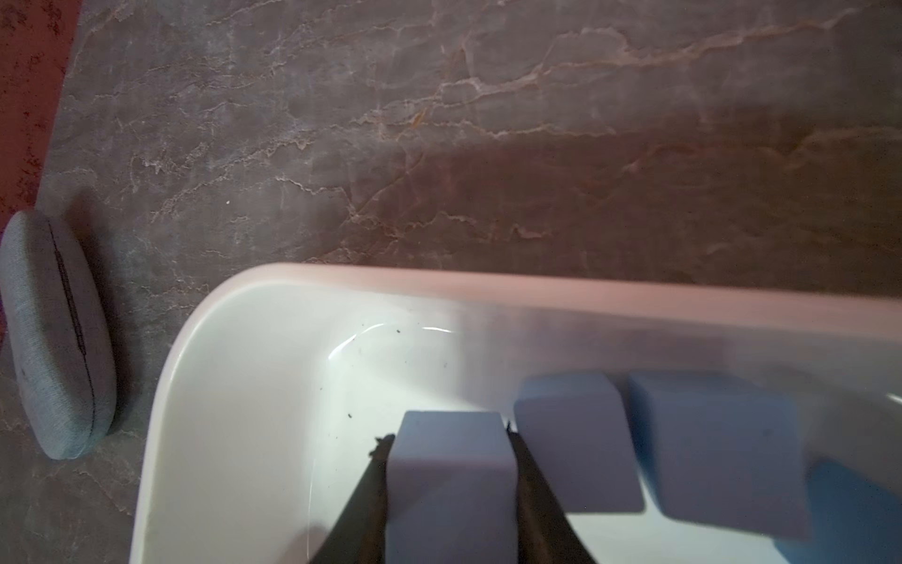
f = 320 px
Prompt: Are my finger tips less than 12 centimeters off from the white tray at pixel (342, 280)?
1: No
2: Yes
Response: 2

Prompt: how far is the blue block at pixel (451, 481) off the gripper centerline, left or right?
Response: right 0.1 centimeters

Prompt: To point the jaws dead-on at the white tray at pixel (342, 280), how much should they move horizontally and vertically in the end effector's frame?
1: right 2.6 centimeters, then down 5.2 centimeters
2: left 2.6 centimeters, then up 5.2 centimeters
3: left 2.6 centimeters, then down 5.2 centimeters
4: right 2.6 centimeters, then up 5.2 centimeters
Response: 2

